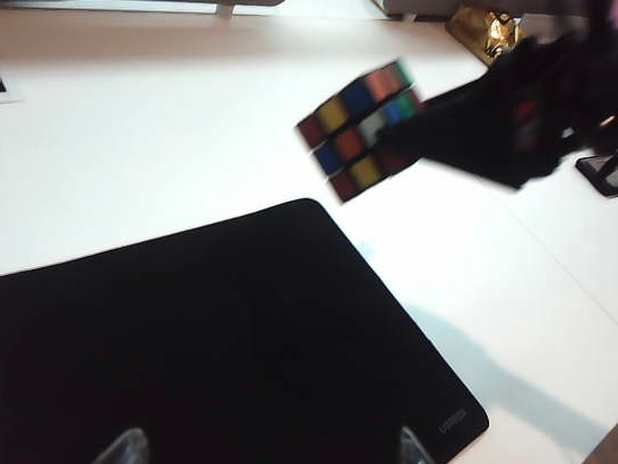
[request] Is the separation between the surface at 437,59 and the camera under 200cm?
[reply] Yep
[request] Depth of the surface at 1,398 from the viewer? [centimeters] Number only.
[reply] 33
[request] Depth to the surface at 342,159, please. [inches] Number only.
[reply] 12
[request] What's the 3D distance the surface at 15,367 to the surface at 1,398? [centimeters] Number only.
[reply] 2
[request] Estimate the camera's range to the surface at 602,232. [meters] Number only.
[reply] 0.75
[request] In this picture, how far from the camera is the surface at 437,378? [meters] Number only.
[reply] 0.46
